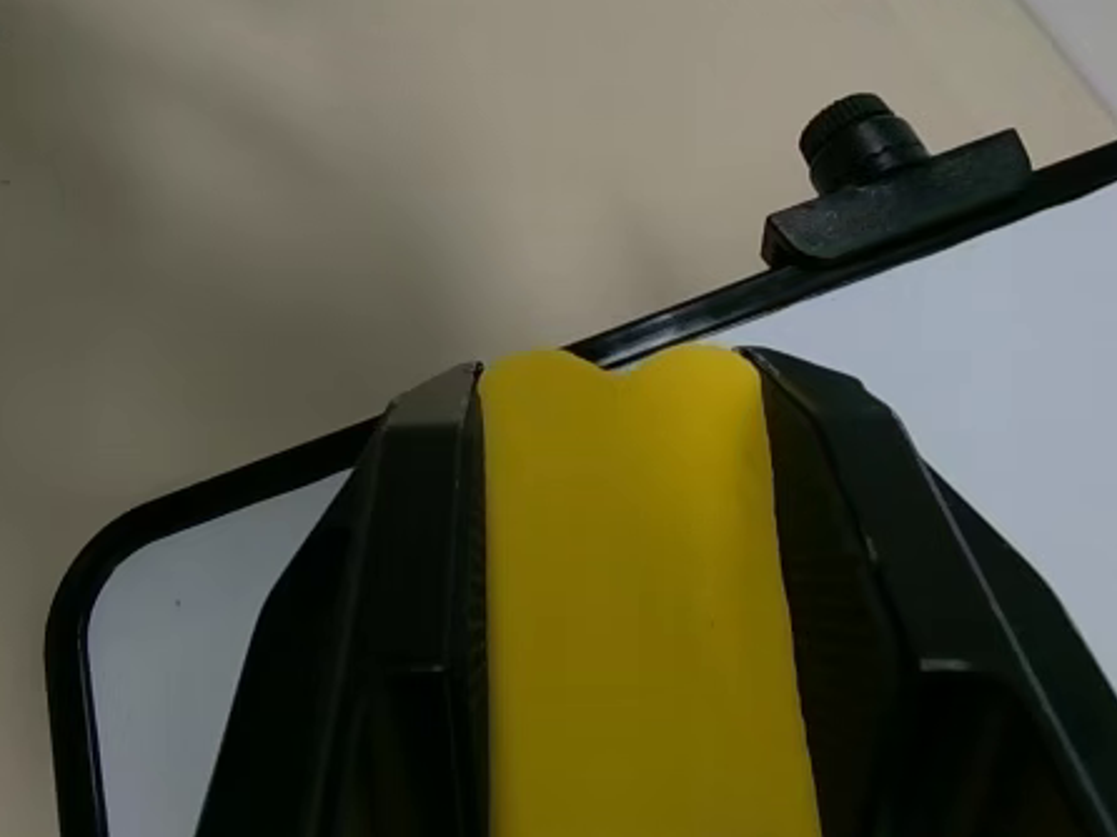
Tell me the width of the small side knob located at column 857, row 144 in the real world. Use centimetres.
about 1.3 centimetres
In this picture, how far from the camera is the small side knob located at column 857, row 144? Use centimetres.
about 12.8 centimetres
